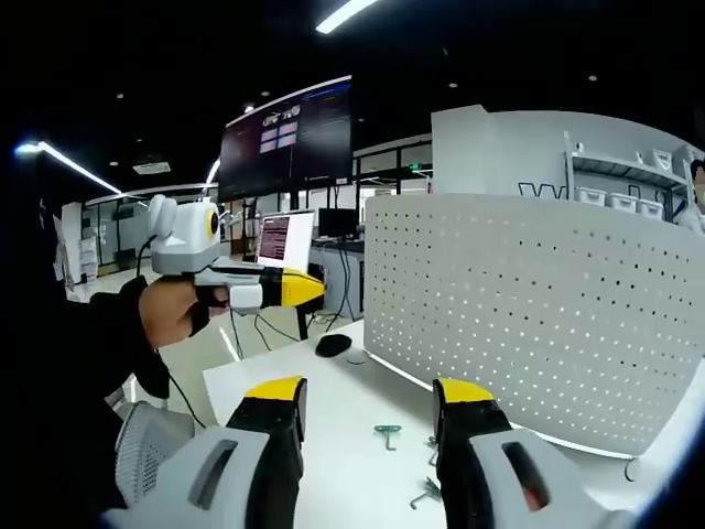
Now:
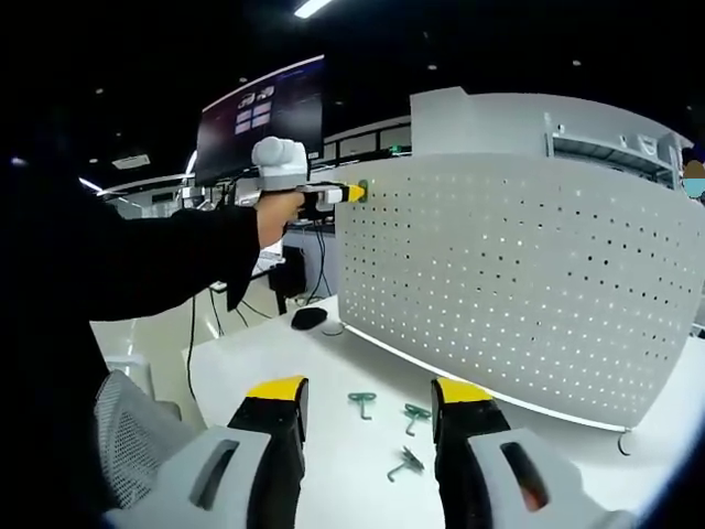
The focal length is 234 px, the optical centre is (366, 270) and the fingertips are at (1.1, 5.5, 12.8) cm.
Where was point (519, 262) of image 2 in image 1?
[531, 301]
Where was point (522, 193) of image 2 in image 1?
[533, 233]
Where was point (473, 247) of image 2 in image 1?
[489, 285]
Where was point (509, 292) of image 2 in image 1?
[521, 329]
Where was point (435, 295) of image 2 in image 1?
[451, 329]
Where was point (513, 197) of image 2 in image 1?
[525, 237]
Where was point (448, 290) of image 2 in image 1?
[463, 325]
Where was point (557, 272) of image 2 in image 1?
[567, 312]
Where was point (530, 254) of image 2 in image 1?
[542, 293]
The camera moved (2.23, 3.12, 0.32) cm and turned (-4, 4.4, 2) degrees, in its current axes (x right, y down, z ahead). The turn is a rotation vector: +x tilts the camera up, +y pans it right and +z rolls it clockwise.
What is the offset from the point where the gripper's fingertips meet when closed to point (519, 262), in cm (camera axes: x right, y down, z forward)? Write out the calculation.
In image 1: (531, 301)
Lens distortion: too large to triangulate
Depth by eye ≈ 26.1 cm
Right of the camera ≈ 20.2 cm
Down from the camera ≈ -1.0 cm
Offset = (right, down, depth) - fingertips = (20.2, -1.0, 26.1) - (1.1, 5.5, 12.8) = (19.1, -6.5, 13.3) cm
Between the fingers? no
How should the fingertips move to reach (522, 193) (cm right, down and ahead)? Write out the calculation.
In image 1: (533, 233)
Lens distortion: too large to triangulate
Depth by eye ≈ 23.6 cm
Right of the camera ≈ 19.8 cm
Down from the camera ≈ -9.8 cm
Offset = (right, down, depth) - fingertips = (19.8, -9.8, 23.6) - (1.1, 5.5, 12.8) = (18.7, -15.3, 10.8) cm
Between the fingers? no
